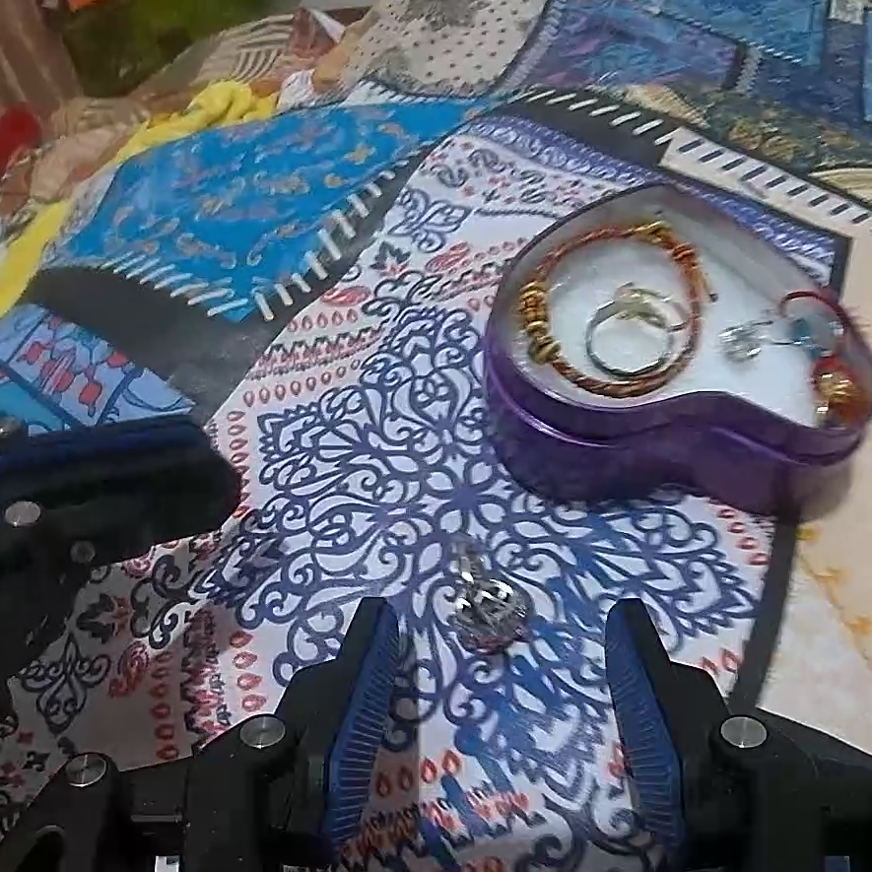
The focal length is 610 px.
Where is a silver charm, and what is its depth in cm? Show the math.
Location: (489, 618)
Endpoints: (453, 625), (498, 578)
Apparent span = sqrt((498 - 453)^2 + (625 - 578)^2) = 65 px
Physical span ≈ 1.5 cm
Distance = focal length * physical span / apparent span = 610 * 1.5 / 65 = 14.1 cm
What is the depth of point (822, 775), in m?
0.07
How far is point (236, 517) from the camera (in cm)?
15.6
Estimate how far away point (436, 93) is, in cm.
45.4
